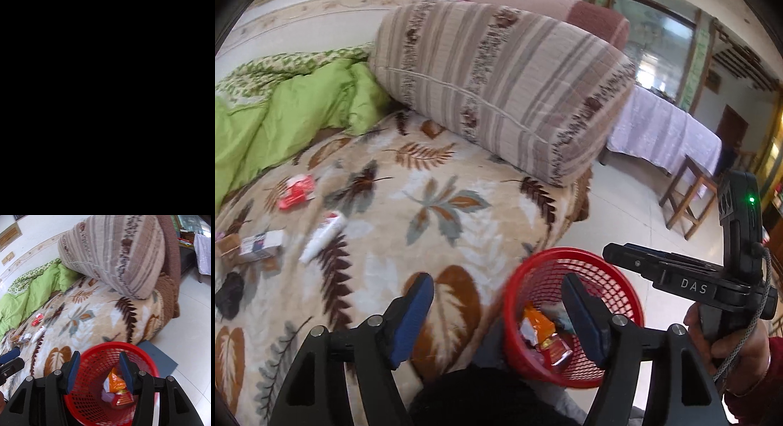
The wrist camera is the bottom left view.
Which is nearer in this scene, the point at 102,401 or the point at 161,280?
the point at 102,401

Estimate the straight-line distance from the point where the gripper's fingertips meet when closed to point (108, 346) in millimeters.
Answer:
116

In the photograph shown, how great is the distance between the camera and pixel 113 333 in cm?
28.9

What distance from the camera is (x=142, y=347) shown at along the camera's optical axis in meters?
0.381

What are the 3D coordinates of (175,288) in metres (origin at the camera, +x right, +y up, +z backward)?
(0.326, 0.154, -0.365)

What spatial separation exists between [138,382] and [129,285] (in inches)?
10.05

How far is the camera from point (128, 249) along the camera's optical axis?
197 millimetres

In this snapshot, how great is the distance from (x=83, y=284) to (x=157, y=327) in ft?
1.734

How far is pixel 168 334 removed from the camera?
0.631 metres

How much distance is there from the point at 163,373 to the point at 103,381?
0.223 metres

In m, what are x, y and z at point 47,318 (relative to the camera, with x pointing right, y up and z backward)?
(-0.316, 0.013, -0.475)

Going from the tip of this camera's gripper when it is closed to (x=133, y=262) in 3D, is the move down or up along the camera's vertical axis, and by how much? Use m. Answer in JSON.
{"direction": "up", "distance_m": 0.191}

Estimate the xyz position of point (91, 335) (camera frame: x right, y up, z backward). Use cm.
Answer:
(-4.2, -4.5, -29.4)

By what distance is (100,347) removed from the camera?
0.243 meters

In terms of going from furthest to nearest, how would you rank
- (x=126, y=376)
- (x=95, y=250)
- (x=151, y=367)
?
1. (x=95, y=250)
2. (x=151, y=367)
3. (x=126, y=376)

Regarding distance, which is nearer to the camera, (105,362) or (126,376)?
(126,376)

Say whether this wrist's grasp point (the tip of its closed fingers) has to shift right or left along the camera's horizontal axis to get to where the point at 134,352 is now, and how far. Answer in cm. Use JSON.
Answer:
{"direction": "right", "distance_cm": 7.3}

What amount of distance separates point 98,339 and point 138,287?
0.190m

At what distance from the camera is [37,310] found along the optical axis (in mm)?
680

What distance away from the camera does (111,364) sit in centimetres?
26.4

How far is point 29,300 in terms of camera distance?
0.656 m

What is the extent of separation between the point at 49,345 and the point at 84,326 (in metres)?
0.147

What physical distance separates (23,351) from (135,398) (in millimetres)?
526

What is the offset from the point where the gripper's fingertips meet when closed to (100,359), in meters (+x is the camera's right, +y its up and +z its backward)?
(-0.007, -0.060, -0.126)

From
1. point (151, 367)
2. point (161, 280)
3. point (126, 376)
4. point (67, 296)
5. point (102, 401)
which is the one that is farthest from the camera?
point (67, 296)

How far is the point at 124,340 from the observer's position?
0.997 ft

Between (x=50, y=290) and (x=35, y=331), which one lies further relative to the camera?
(x=50, y=290)
